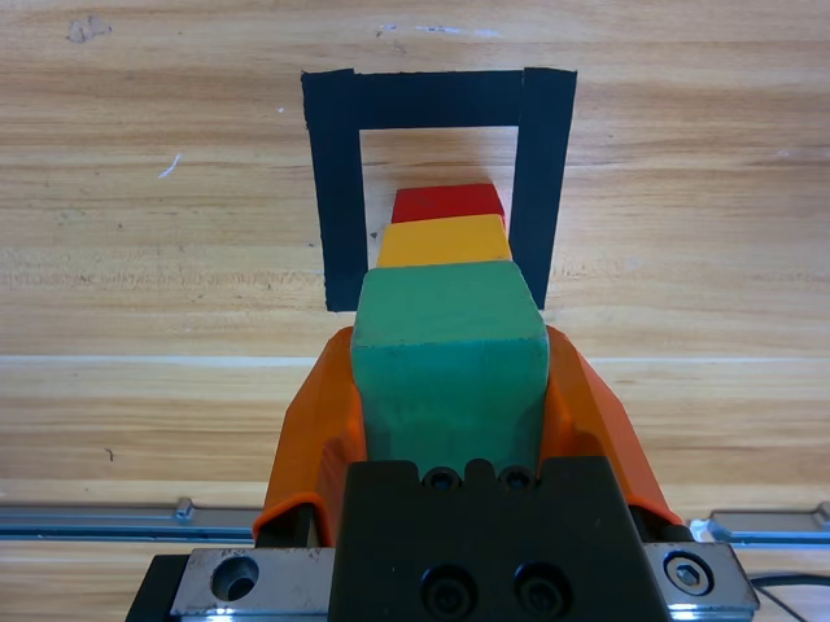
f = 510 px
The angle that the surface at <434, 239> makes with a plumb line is 2°.
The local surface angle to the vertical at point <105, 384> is 90°.
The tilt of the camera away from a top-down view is 30°.
